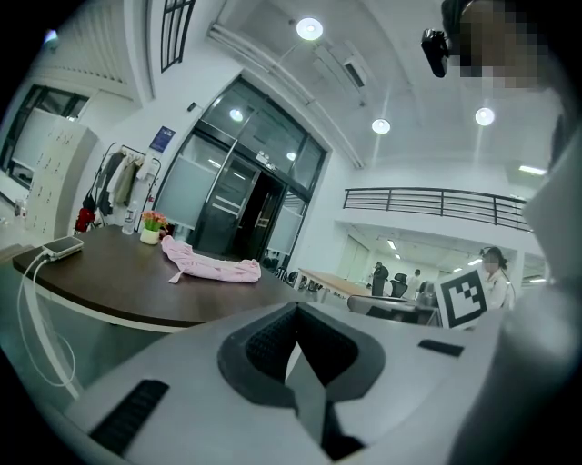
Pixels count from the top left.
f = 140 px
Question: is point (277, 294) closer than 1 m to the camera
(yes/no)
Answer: yes

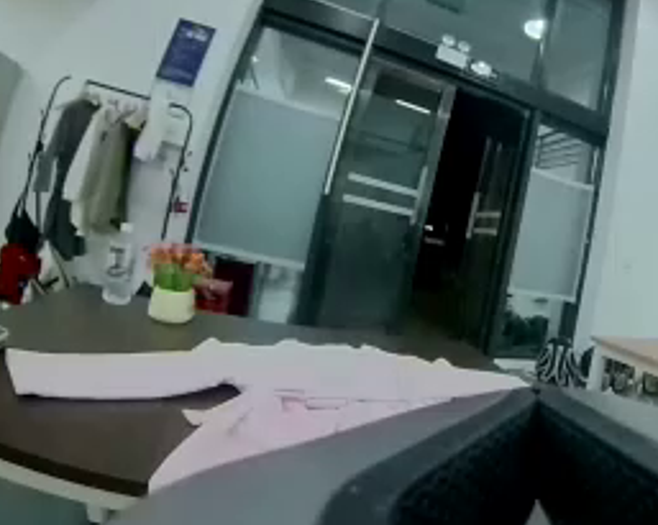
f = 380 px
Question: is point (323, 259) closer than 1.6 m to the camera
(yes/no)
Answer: no

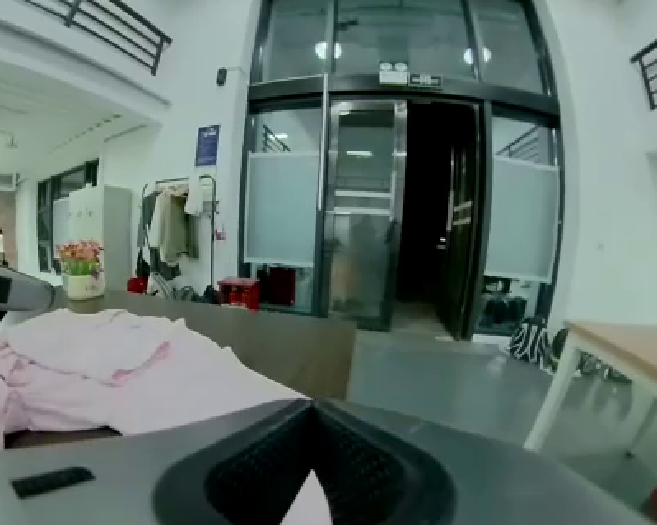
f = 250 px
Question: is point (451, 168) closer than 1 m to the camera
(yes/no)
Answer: no

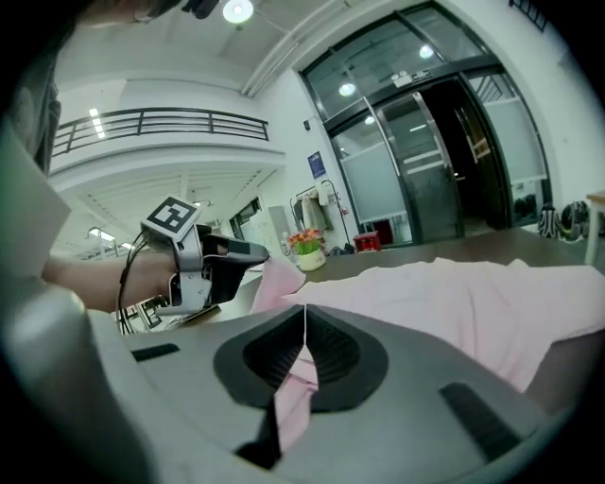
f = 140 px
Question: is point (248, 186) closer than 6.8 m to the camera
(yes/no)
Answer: yes

